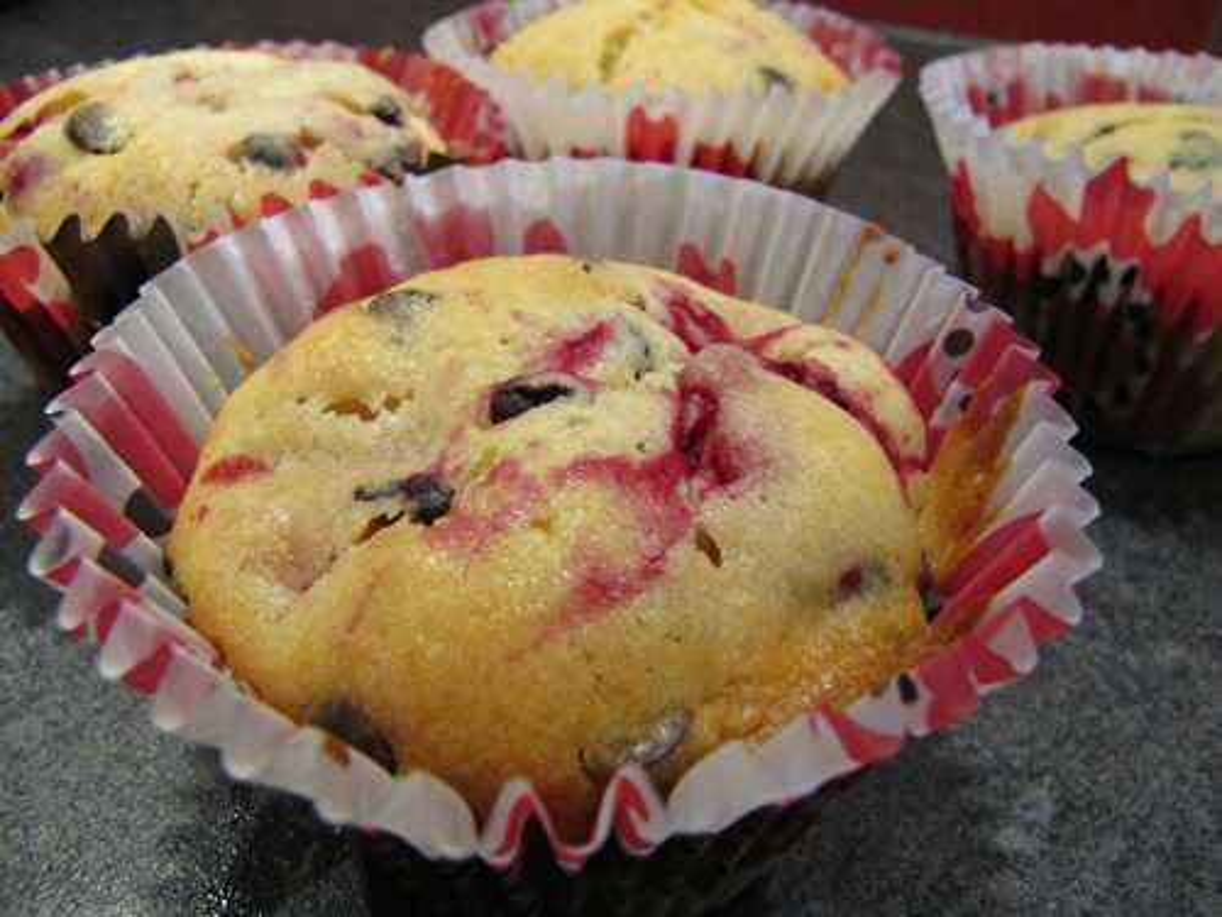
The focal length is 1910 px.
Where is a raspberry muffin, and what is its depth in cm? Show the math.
Pixel: (558, 529)
Edge pixels: (169, 544), (910, 514)
Size in the image = √((910 − 169)² + (544 − 514)²) = 742 px
Real size ≈ 5.0 cm
Depth = focal length × real size ÷ size in the image = 1910 × 5.0 ÷ 742 = 12.9 cm
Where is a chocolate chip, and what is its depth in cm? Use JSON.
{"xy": [639, 747], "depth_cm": 12.1}
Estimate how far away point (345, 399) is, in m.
0.139
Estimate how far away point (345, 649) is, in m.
0.124
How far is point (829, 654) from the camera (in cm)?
12.7
